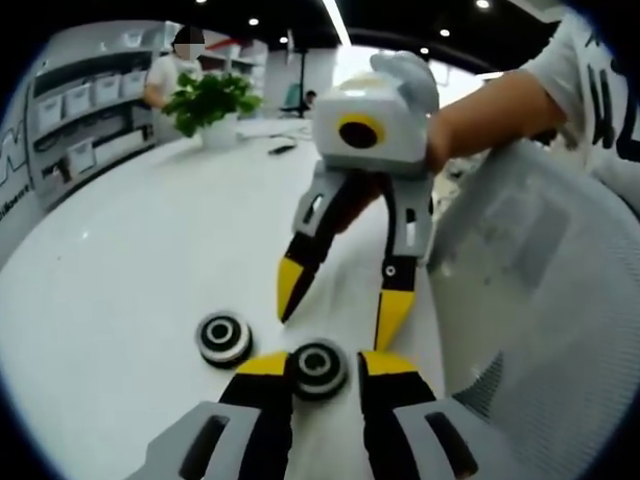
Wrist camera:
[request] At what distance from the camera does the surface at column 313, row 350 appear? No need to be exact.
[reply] 130 millimetres
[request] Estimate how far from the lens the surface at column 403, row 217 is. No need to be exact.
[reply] 141 millimetres
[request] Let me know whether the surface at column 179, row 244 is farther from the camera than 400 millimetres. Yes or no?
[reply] No
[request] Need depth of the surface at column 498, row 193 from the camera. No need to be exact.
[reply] 191 millimetres
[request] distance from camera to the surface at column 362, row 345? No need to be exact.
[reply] 155 millimetres
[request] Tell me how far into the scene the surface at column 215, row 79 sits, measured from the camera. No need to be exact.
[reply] 537 millimetres
